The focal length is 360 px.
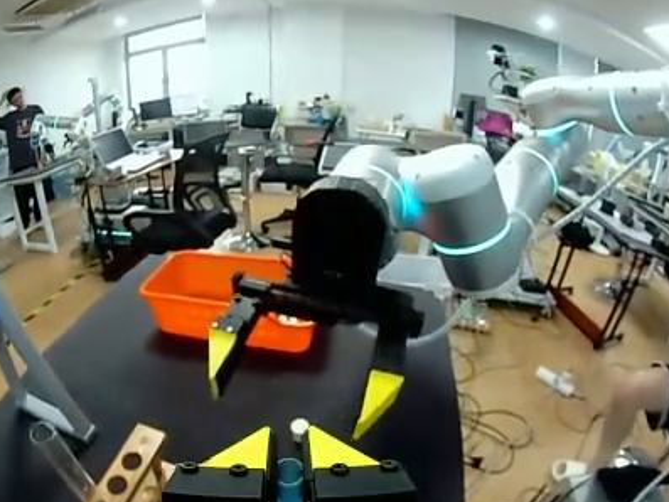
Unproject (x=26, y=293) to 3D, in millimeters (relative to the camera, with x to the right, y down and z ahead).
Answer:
(-2204, 234, 1862)

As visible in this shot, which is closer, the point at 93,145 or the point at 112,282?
the point at 93,145

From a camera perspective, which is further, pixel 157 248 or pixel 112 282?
pixel 112 282

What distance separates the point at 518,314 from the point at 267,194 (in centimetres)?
271.6

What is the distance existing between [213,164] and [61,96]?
4486 millimetres

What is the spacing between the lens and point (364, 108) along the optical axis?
4829 millimetres

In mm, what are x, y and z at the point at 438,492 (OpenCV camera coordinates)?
(133, 275, 337)

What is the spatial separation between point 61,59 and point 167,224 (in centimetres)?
487.9

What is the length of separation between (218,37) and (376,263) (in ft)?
19.18

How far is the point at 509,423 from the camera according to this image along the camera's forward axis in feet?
4.26

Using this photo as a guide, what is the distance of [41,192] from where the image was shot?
2226 mm

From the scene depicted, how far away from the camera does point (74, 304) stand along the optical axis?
1.83 metres

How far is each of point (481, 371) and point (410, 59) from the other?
14.467 feet

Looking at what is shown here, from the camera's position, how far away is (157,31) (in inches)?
187.20

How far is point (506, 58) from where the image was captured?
69.14 inches

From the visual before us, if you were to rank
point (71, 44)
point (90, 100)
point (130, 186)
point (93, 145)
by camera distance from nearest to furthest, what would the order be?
point (93, 145), point (130, 186), point (71, 44), point (90, 100)

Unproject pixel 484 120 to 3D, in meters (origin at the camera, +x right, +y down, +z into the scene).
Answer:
(2.144, -1.879, 4.532)

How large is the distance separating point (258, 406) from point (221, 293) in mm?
273

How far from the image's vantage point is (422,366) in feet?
1.77

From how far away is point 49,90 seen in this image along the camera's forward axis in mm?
3621

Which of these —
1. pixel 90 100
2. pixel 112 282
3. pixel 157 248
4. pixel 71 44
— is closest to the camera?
pixel 157 248

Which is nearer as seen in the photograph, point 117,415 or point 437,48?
point 117,415

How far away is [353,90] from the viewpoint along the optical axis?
473.6cm
